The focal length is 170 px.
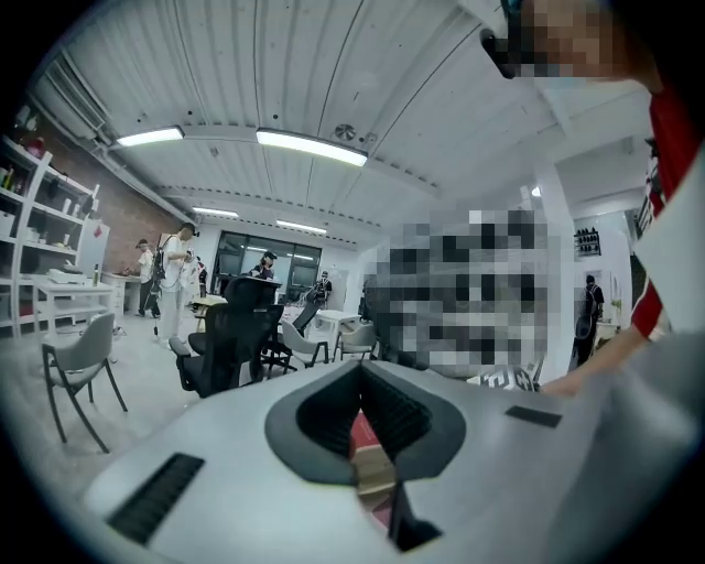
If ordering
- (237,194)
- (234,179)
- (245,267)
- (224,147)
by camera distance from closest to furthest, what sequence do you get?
(224,147), (234,179), (237,194), (245,267)

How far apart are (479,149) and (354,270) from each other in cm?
403.3

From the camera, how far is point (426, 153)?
1.664 meters

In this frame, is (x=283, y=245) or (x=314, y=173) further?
(x=283, y=245)

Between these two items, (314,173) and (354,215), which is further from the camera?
(354,215)

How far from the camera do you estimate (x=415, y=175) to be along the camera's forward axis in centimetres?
210.8

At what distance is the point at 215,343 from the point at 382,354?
1414mm

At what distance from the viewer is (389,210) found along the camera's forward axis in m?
3.248

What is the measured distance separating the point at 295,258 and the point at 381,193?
301.8 centimetres

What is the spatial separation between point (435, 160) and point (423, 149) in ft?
0.817

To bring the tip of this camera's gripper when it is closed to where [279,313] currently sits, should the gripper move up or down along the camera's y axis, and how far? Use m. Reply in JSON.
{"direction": "down", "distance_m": 0.177}

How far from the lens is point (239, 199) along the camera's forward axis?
9.882 ft

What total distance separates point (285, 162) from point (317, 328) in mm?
3729

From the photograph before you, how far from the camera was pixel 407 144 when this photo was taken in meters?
1.598

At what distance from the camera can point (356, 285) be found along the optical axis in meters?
4.902

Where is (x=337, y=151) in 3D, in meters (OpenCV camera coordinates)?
(-0.177, -1.311, 1.455)

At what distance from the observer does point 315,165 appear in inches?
85.16

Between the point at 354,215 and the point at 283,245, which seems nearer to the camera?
the point at 354,215

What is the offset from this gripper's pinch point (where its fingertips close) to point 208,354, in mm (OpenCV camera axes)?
(-763, 336, 541)

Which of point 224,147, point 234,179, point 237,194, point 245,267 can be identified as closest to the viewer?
point 224,147

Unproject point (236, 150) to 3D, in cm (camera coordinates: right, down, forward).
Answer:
(-172.8, -188.0, 174.7)

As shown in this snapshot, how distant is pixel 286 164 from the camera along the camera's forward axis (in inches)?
84.12

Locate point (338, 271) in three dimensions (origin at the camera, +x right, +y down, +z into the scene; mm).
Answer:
(-476, -221, 4863)

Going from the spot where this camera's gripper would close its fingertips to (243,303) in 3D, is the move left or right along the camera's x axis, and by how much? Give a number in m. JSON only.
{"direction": "left", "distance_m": 0.577}

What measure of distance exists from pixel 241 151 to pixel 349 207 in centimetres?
220.4

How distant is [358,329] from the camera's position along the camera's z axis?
73.19 inches

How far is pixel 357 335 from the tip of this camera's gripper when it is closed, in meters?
1.858
